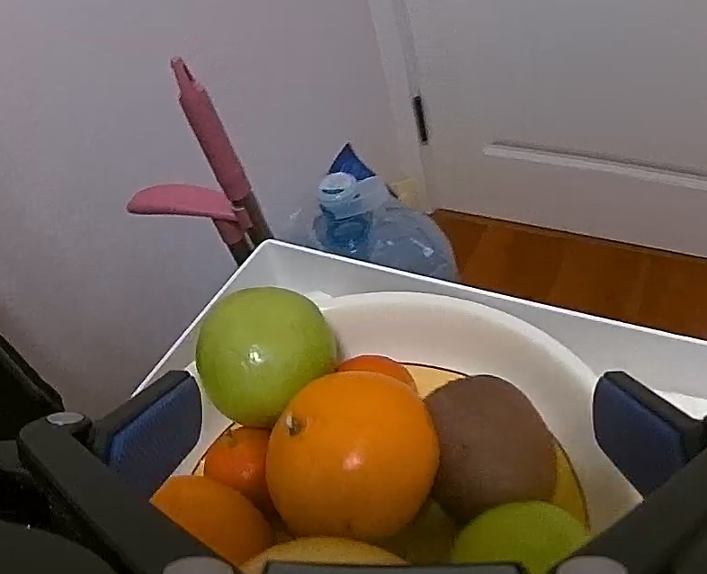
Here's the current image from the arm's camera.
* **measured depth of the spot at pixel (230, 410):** 0.227 meters.
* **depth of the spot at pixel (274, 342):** 0.226 meters.
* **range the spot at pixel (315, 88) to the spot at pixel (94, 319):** 0.510 meters.
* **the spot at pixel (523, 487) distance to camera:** 0.206 meters.
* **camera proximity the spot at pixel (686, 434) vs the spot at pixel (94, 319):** The spot at pixel (686, 434).
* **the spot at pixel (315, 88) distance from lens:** 1.036 meters.
